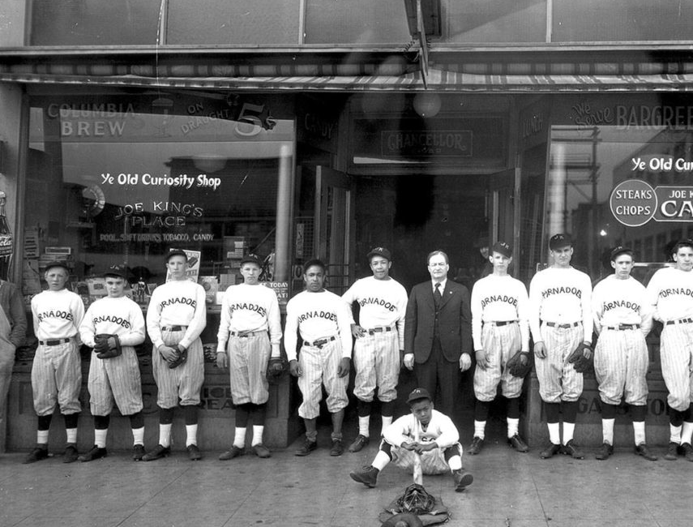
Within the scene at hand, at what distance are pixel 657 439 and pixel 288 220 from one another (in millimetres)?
4191

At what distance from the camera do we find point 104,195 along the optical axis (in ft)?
27.4

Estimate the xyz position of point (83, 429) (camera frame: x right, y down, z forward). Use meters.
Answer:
(-2.61, 1.64, 7.93)

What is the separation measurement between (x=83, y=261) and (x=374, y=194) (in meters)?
3.51

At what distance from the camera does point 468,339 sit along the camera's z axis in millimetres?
7491

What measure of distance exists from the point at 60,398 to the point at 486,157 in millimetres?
5253

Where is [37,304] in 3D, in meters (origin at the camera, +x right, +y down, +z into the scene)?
(-2.98, 0.39, 7.71)

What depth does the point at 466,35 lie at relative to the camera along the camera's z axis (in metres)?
7.94

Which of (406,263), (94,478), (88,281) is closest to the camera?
(94,478)

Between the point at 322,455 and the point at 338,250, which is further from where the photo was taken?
the point at 338,250

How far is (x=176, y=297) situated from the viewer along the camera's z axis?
7.62 meters

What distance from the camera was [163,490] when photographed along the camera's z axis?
650cm

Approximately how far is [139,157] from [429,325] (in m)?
3.51

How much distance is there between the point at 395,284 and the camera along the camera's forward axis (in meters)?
7.75

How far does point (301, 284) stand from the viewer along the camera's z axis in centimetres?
849

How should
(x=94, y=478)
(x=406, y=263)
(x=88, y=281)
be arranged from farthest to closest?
(x=406, y=263) → (x=88, y=281) → (x=94, y=478)

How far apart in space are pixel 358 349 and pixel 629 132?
3478 mm

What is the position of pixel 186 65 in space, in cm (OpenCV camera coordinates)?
(-162, -201, 804)

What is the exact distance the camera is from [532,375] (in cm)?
756

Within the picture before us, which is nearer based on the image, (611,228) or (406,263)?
(611,228)

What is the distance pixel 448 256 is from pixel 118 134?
423cm

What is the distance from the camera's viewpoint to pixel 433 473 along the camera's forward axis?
6.48 m
